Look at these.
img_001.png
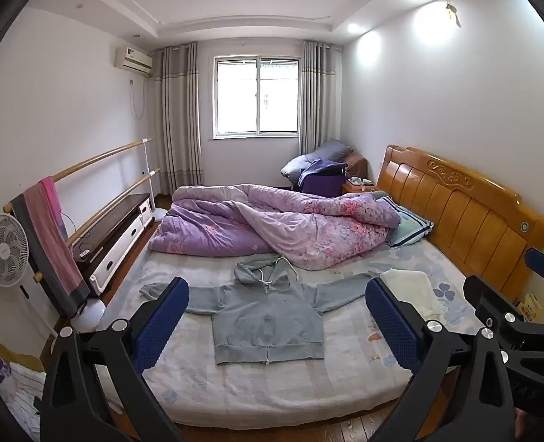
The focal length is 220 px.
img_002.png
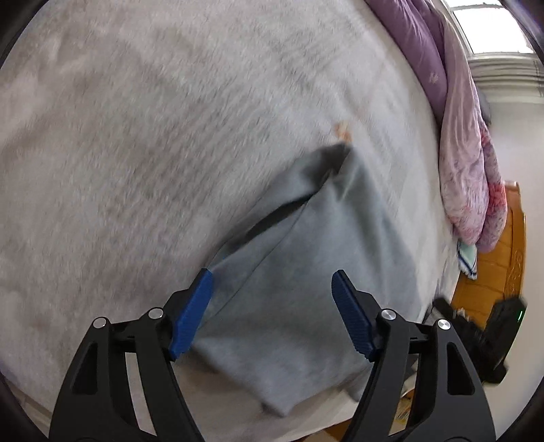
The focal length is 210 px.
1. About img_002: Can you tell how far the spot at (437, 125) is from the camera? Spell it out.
seventeen inches
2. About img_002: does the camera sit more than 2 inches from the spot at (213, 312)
yes
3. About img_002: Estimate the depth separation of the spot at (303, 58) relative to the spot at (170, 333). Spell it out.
four inches
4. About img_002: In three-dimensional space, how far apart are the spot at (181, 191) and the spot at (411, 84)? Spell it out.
twenty-two inches
